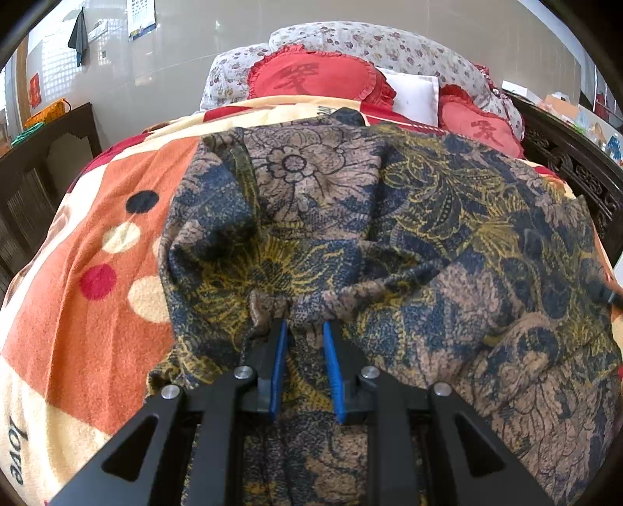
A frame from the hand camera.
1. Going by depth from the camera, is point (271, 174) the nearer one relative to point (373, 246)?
no
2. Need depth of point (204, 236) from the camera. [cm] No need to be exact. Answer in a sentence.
Point (204, 236) sits about 11cm away.
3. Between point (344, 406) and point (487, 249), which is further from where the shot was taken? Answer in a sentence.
That's point (487, 249).
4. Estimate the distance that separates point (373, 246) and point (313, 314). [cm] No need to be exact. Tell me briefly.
Around 5cm, point to point.
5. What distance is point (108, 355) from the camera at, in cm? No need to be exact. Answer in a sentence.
I'd estimate 9cm.
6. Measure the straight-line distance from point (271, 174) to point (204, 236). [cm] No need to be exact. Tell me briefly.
roughly 7cm
